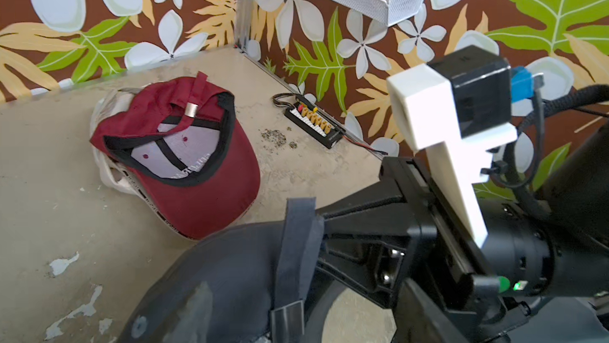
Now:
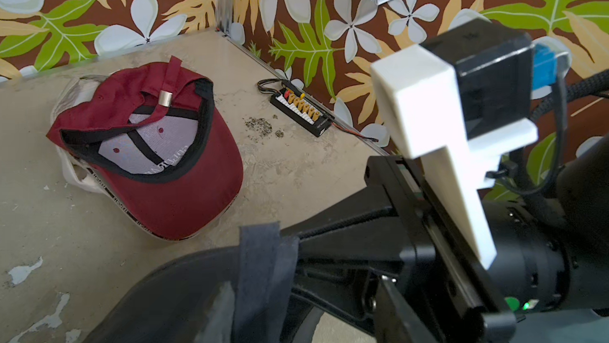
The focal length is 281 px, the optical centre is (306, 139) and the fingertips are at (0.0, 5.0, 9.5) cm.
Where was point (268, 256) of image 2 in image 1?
[306, 224]
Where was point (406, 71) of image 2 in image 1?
[413, 82]
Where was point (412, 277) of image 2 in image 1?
[417, 251]
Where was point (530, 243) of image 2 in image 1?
[520, 233]
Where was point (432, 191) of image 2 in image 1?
[435, 183]
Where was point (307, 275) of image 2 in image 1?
[328, 253]
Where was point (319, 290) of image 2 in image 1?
[338, 264]
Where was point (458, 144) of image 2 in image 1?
[454, 140]
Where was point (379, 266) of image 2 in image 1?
[390, 241]
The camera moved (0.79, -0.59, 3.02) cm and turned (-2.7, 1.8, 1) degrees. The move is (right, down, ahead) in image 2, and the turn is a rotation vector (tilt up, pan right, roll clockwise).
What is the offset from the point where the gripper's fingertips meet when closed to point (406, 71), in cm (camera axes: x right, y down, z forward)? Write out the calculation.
In image 1: (413, 82)
Lens distortion: small
With the camera's turn undone = (413, 82) rotated by (2.7, -1.8, -1) degrees = (403, 67)
Parallax in y = 67 - 71 = -4 px, too small to triangulate
Estimated depth ≈ 9.4 cm
Right of the camera ≈ 3.3 cm
Down from the camera ≈ -2.1 cm
From the fingertips = (right, down, depth) - fingertips = (3.3, -2.1, 9.4) - (0.0, 5.0, 9.5) = (3.3, -7.1, -0.1) cm
Between the fingers? no
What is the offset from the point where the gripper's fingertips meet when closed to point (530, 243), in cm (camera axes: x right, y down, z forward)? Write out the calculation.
In image 1: (520, 233)
Lens distortion: small
With the camera's turn undone = (520, 233) rotated by (2.7, -1.8, -1) degrees = (505, 213)
Parallax in y = 213 - 243 = -30 px
Pixels from centre = 213 - 139 = 74 px
Depth = (focal length * move down - pixels from centre * move ahead) / parallax = (281 * (-0.59) - 74 * 3.02) / (-30) = (-165.79 - 223.48) / (-30) = -389.27 / (-30) = 13.0 cm
Right of the camera ≈ 10.3 cm
Down from the camera ≈ 4.5 cm
From the fingertips = (right, down, depth) - fingertips = (10.3, 4.5, 13.0) - (0.0, 5.0, 9.5) = (10.3, -0.5, 3.5) cm
Between the fingers? no
